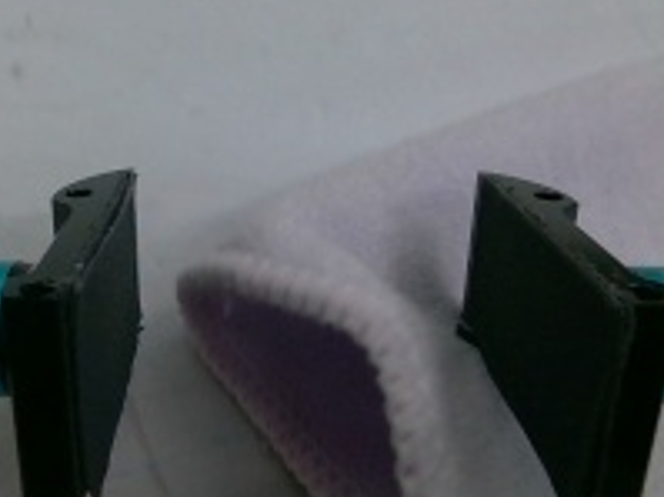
(1) what depth is the point at (472, 171) at
Give it in centimeters. Digits only.
Solution: 13.3
(2) Between the towel located at (362, 358) and the point at (432, 188), which is nearer the lens?
Solution: towel located at (362, 358)
(3) For this image, determine the depth of the point at (495, 435). Give it in centimeters. Digits only.
Solution: 10.1
(4) So which is further, the point at (195, 168) or the point at (295, 458)?
Solution: point at (195, 168)
(5) Say the depth of the point at (155, 421). Give it in centimeters. Digits only.
Solution: 10.4
